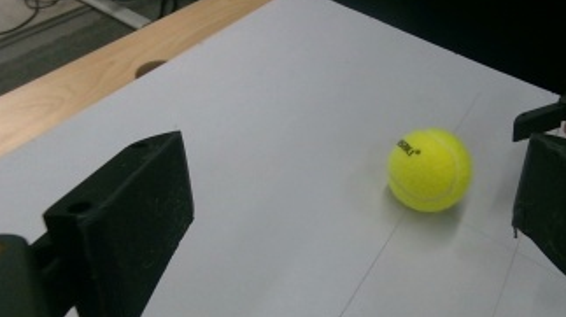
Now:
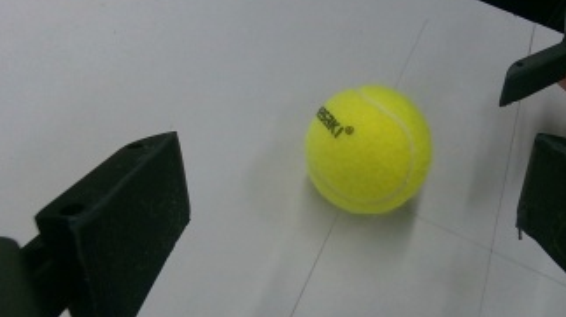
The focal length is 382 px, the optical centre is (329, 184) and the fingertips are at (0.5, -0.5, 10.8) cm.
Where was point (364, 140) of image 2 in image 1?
[426, 158]
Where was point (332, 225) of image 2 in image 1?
[401, 218]
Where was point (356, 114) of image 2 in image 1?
[422, 143]
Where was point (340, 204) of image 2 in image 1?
[407, 201]
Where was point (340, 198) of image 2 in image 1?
[408, 196]
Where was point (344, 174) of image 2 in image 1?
[412, 178]
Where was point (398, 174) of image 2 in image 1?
[447, 180]
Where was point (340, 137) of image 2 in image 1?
[412, 156]
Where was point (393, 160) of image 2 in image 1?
[444, 171]
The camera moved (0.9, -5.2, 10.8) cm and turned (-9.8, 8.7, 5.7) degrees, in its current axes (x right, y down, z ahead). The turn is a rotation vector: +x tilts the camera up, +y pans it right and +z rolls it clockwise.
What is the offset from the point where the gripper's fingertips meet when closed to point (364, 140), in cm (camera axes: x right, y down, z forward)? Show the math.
Same point in image 1: (426, 158)
Lens distortion: small
With the camera's turn undone = (426, 158) rotated by (9.8, -8.7, -5.7) degrees = (362, 86)
Parallax in y = 86 - 140 = -54 px
Pixels from centre = 86 - 184 = -98 px
Depth = (focal length * move down - pixels from centre * move ahead) / parallax = (382 * (-5.2) - (-98) * 10.8) / (-54) = (-1986.4 - (-1058.4)) / (-54) = -928 / (-54) = 17.2 cm
Right of the camera = (x - centre x) * depth / focal length = (364 - 329) * 17.2 / 382 = 1.6 cm
Down from the camera = (y - centre y) * depth / focal length = (140 - 184) * 17.2 / 382 = -2.0 cm
Offset = (right, down, depth) - fingertips = (1.6, -2.0, 17.2) - (0.5, -0.5, 10.8) = (1.1, -1.5, 6.4) cm
Between the fingers? no
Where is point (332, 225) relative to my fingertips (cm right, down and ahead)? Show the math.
Same point in image 1: (401, 218)
Lens distortion: small
With the camera's turn undone = (401, 218) rotated by (9.8, -8.7, -5.7) degrees = (342, 148)
Parallax in y = 148 - 225 = -77 px
Pixels from centre = 148 - 184 = -36 px
Depth = (focal length * move down - pixels from centre * move ahead) / parallax = (382 * (-5.2) - (-36) * 10.8) / (-77) = (-1986.4 - (-388.8)) / (-77) = -1597.6 / (-77) = 20.7 cm
Right of the camera = (x - centre x) * depth / focal length = (332 - 329) * 20.7 / 382 = 0.2 cm
Down from the camera = (y - centre y) * depth / focal length = (225 - 184) * 20.7 / 382 = 2.2 cm
Offset = (right, down, depth) - fingertips = (0.2, 2.2, 20.7) - (0.5, -0.5, 10.8) = (-0.3, 2.7, 9.9) cm
Between the fingers? no
